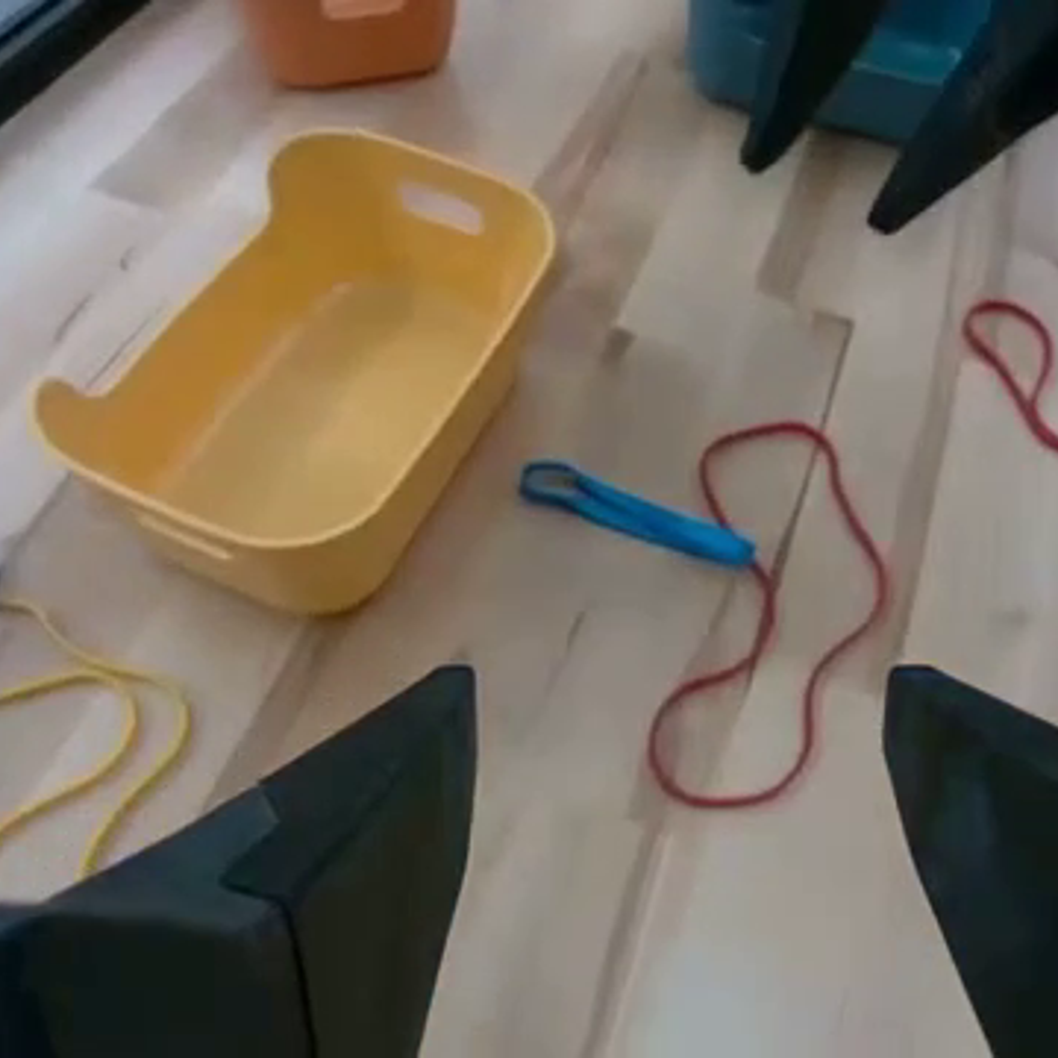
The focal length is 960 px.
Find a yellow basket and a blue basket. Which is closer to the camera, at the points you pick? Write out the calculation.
Yellow basket: at (280, 436), depth ≈ 31.8 cm
Blue basket: at (874, 107), depth ≈ 42.2 cm
Compare the depths: 31.8 < 42.2
Closer to the camera: yellow basket
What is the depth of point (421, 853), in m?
0.083
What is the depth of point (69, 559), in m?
0.291
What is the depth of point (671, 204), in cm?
40.4
